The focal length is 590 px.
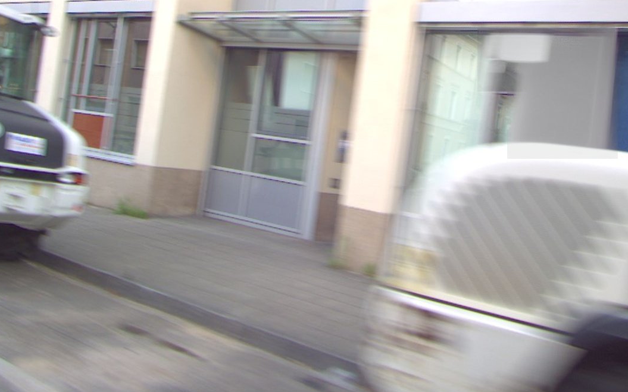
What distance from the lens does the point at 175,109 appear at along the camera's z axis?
32.4ft

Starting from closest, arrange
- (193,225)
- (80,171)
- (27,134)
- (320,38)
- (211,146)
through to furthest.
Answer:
(27,134), (80,171), (320,38), (193,225), (211,146)

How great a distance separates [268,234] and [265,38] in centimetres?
311

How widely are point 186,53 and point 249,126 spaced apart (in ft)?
6.42

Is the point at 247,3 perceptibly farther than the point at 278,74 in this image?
No

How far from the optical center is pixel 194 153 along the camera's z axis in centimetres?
1035

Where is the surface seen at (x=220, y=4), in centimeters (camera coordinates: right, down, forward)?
(-161, -322, 1022)

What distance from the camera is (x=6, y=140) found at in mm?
5293

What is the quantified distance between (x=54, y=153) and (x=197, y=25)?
483 cm

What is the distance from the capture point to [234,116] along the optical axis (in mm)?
10948

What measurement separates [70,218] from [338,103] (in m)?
4.55

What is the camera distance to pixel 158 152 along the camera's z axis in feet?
32.0

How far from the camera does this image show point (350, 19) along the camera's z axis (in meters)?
7.89

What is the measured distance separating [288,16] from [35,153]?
4203 millimetres

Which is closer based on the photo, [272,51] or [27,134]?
[27,134]

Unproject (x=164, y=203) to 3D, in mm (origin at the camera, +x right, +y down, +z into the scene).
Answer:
(-2434, 97, 9979)

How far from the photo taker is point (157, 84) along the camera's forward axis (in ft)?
32.0

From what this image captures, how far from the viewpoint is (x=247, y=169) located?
1144 cm

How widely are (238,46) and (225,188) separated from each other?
2.38 metres

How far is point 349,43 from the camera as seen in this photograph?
8.75 metres

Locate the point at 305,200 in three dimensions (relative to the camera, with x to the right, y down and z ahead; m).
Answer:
(-0.12, 0.05, 9.35)

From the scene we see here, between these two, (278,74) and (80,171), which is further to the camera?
(278,74)

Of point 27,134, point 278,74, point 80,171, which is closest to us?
point 27,134
